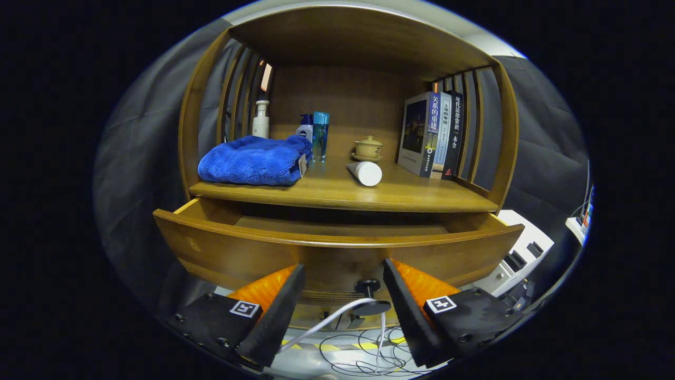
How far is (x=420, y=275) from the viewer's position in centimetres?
10.6

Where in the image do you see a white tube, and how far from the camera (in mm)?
[366, 173], 260 mm

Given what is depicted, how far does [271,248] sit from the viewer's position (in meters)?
0.126

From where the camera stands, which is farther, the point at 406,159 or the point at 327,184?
the point at 406,159

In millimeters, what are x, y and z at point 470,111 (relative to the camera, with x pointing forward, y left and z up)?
(289, -325, 250)

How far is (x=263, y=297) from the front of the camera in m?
0.082

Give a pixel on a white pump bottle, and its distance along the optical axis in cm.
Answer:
(261, 120), 37.5 cm

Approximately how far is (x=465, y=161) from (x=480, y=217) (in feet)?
0.543

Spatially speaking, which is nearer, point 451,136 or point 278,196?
point 278,196

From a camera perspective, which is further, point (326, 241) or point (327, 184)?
point (327, 184)

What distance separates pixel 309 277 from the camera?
0.459ft

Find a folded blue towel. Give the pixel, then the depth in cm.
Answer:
[253,167], 20.8 cm

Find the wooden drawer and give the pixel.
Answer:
(221,248)

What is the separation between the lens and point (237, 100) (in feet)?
0.884

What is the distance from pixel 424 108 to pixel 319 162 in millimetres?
314

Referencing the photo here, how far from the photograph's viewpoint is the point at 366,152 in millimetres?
455

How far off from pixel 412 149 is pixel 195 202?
0.501 meters

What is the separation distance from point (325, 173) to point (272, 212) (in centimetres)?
16.9

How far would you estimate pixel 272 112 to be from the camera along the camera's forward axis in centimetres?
47.3

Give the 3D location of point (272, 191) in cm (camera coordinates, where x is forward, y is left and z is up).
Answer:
(21.8, 9.3, 0.8)

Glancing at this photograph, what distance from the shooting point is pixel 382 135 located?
523mm

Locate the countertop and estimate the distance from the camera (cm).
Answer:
[337,193], 23.3 cm
